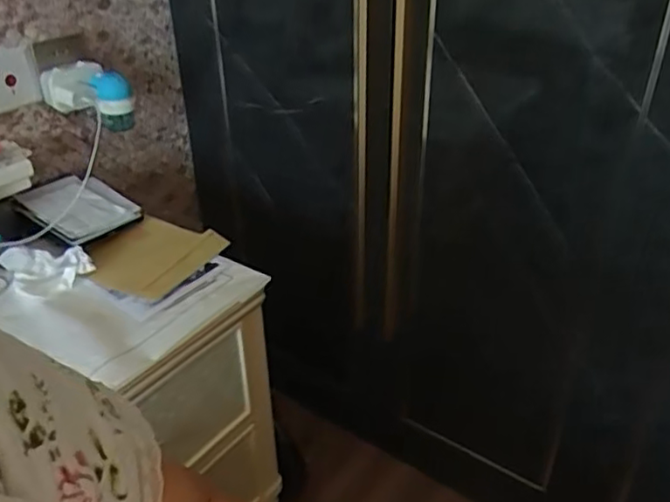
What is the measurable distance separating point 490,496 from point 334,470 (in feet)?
1.209

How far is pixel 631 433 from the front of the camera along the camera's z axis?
1.018m

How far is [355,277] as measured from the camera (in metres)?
1.332

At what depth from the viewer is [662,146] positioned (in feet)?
2.708

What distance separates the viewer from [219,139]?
1225 millimetres

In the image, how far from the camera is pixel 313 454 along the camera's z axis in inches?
58.80

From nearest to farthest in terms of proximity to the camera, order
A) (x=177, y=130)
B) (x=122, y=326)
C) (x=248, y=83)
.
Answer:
(x=122, y=326) → (x=248, y=83) → (x=177, y=130)

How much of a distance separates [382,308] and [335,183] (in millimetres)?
338

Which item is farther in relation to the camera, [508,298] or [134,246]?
[508,298]

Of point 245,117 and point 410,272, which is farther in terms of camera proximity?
point 410,272

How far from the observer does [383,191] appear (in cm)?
110.5

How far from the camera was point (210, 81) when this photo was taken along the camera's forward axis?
1128 mm

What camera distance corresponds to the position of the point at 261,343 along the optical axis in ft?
3.121

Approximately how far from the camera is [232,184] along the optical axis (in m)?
1.298

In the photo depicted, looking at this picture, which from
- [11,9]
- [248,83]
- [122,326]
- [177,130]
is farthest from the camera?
[177,130]

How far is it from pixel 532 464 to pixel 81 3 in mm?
1112

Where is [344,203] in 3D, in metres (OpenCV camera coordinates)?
(0.018, -0.087, 1.177)

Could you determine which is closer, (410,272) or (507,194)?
(507,194)

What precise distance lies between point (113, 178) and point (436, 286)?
2.093 ft

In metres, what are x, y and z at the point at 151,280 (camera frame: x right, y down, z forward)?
(-0.260, 0.042, 0.916)

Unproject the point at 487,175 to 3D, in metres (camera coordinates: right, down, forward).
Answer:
(0.242, -0.119, 1.004)

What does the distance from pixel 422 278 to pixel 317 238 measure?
225mm

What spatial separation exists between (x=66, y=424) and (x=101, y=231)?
2.261ft
